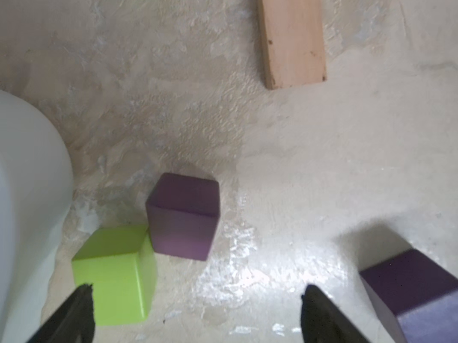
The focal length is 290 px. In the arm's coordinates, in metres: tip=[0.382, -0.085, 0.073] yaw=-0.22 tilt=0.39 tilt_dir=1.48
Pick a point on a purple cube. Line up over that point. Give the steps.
Purple cube: pixel (182, 216)
Going straight down, the gripper lands at: (203, 249)
Gap right in the picture: about -0.007 m
Gap up in the picture: about 0.020 m
Picture right, in the arm's axes = (cos(yaw), sin(yaw)) = (cos(-0.22), sin(-0.22)) = (0.976, -0.218)
Picture up, in the arm's axes = (-sin(yaw), cos(yaw)) = (0.218, 0.976)
Move = gap right * picture right + gap up * picture up = -0.007 * (0.976, -0.218) + 0.020 * (0.218, 0.976) = (-0.002, 0.021) m
Goal = tip + move = (0.382, -0.085) + (-0.002, 0.021) = (0.380, -0.064) m
Distance to move = sqrt((-0.002)^2 + 0.021^2) = 0.021 m
Lined up already (within 0.02 m)? 0.021 >= 0.02, so no
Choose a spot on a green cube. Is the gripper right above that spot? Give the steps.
Green cube: pixel (115, 272)
Going straight down, the gripper lands at: (203, 249)
Gap right in the picture: about -0.038 m
Gap up in the picture: about -0.006 m
Picture right, in the arm's axes = (cos(yaw), sin(yaw)) = (cos(-0.22), sin(-0.22)) = (0.976, -0.218)
Picture up, in the arm's axes = (-sin(yaw), cos(yaw)) = (0.218, 0.976)
Move = gap right * picture right + gap up * picture up = -0.038 * (0.976, -0.218) + (-0.006) * (0.218, 0.976) = (-0.038, 0.002) m
Goal = tip + move = (0.382, -0.085) + (-0.038, 0.002) = (0.344, -0.083) m
Distance to move = sqrt((-0.038)^2 + 0.002^2) = 0.038 m
Lined up (within 0.02 m)? 0.038 >= 0.02, so no
